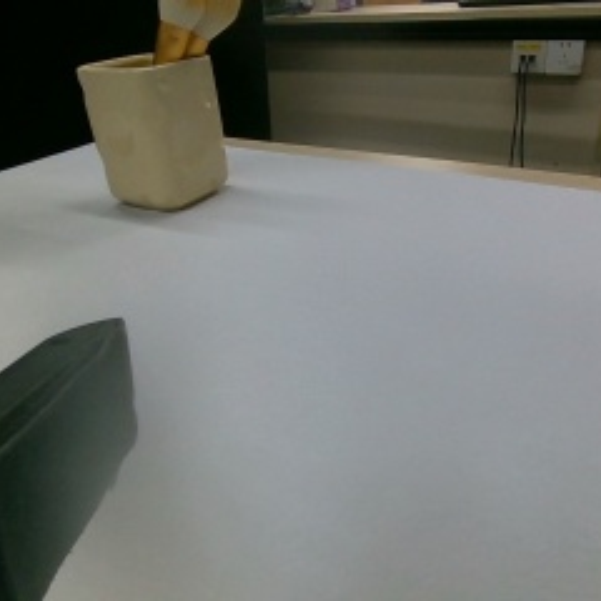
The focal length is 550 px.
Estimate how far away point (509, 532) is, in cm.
16.7
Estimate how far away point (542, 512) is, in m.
0.173
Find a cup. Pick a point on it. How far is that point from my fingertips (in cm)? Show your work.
Where the fingertips would meet: at (389, 332), depth: about 11.2 cm
Cup: at (151, 101), depth: about 38.8 cm
Forward = object depth - fingertip depth = 38.8 - 11.2 = 27.6 cm
Right of the fingertips: about -14.8 cm
Down from the fingertips: about -14.9 cm
Total distance = sqrt(forward^2 + right^2 + down^2) = sqrt(27.6^2 + (-14.8)^2 + (-14.9)^2) = 34.7 cm
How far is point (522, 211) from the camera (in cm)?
38.8
